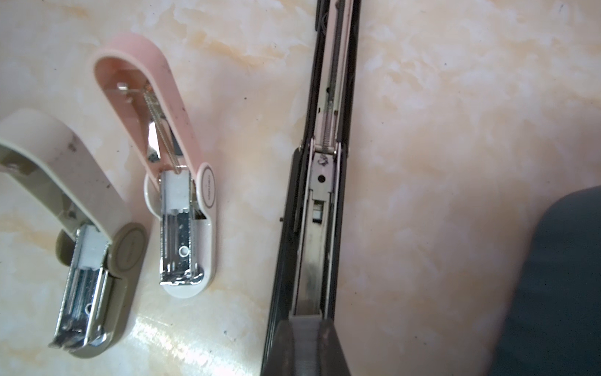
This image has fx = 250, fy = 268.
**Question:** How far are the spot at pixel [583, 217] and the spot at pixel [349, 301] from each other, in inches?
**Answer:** Around 4.6 in

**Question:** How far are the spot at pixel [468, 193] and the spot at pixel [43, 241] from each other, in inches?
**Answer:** Around 9.8 in

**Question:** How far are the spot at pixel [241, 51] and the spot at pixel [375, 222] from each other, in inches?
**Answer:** Around 5.2 in

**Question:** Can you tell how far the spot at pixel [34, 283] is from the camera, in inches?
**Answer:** Around 5.3 in

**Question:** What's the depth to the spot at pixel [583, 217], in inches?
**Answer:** Around 4.4 in

